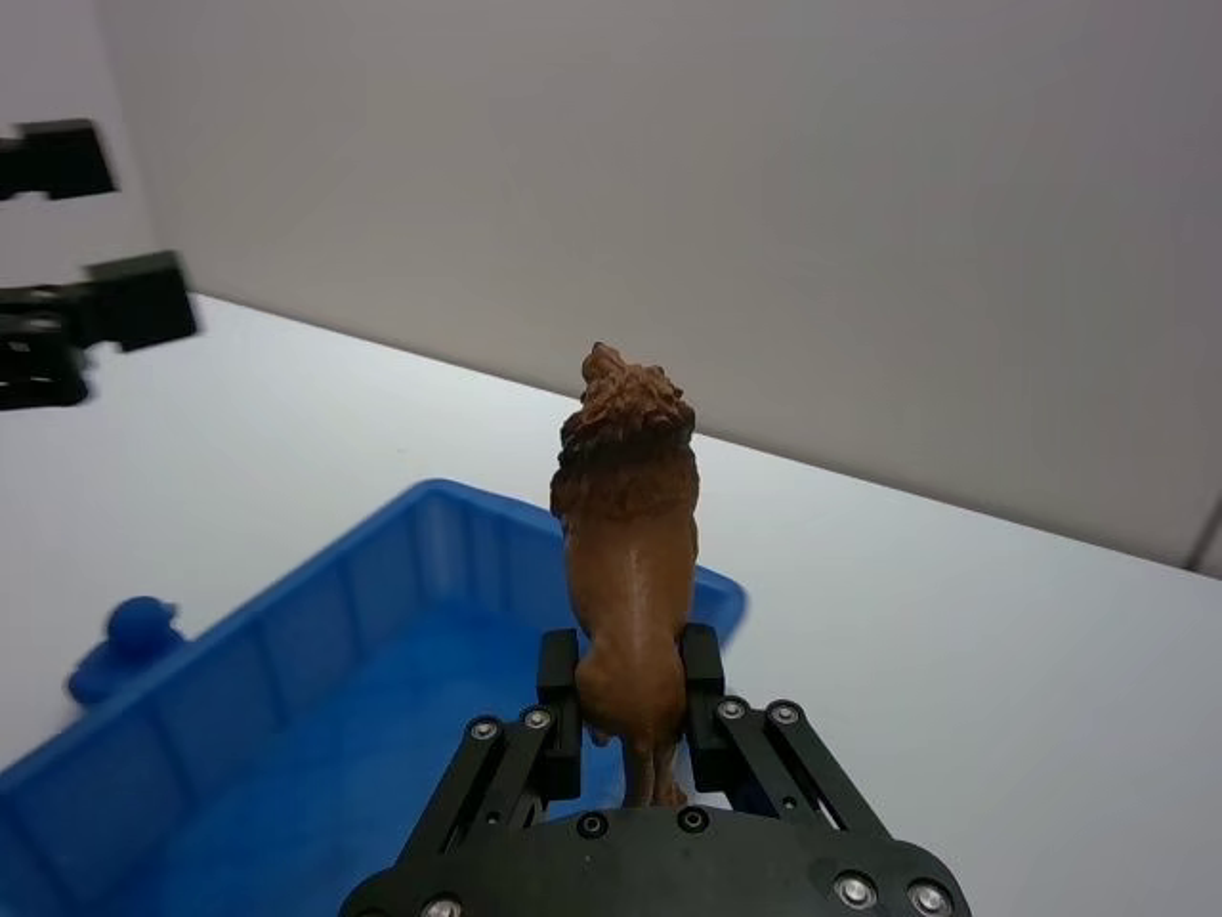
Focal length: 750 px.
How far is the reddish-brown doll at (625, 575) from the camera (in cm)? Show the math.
Physical size ~ 2.8 cm
Edge pixels: (568, 575), (694, 575)
Size in pixels = 694 - 568 = 126 px
Depth = focal length * physical size / size in pixels = 750 * 2.8 / 126 = 16.7 cm
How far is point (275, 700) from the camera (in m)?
0.324
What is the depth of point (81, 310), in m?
0.160
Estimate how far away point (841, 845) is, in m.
0.111
